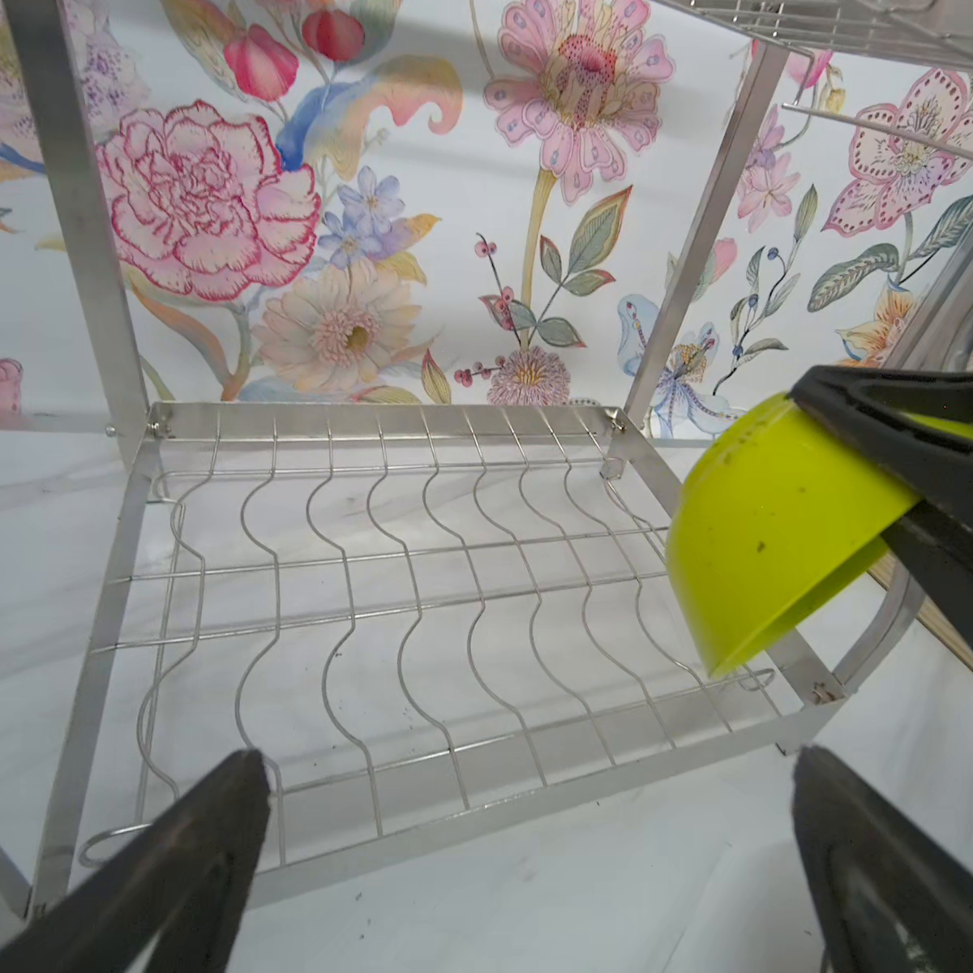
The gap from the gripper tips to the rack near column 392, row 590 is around 294 millimetres.
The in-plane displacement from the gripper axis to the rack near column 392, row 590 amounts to 91 millimetres to the left and 145 millimetres down.
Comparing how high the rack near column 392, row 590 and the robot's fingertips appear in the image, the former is higher.
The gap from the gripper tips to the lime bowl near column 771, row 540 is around 87 millimetres.
